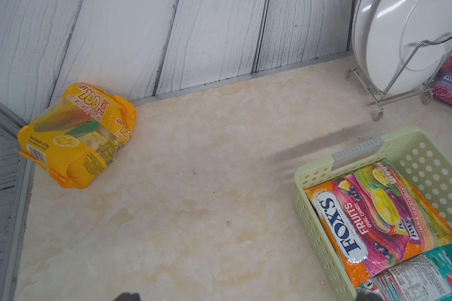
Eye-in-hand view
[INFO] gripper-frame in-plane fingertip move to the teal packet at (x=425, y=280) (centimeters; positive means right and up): (23.3, -16.2)
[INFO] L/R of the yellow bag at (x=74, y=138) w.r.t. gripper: left
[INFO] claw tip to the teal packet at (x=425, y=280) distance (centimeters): 31.6
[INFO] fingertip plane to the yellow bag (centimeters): 29.9
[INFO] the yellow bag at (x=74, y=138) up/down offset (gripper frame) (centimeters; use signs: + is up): -4.5
